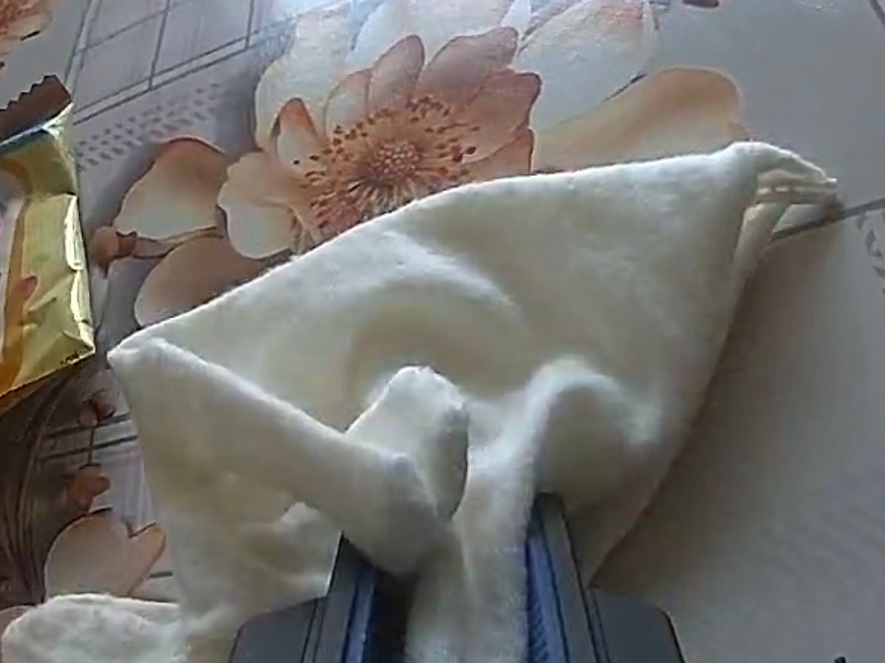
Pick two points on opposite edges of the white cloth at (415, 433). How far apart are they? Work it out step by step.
Actual size ≈ 7.2 cm
Endpoints: (177, 316), (622, 536)
Size in pixels = √((622 - 177)² + (536 - 316)²) = 496 px
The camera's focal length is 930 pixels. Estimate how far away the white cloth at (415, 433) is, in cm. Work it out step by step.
Depth = focal length · actual size / size in pixels = 930 · 7.2 / 496 = 13.5 cm
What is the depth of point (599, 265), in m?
0.130
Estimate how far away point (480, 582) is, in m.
0.104
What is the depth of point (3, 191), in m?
0.209
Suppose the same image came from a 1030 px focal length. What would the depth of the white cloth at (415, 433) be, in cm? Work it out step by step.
Depth = focal length · actual size / size in pixels = 1030 · 7.2 / 496 = 15.0 cm
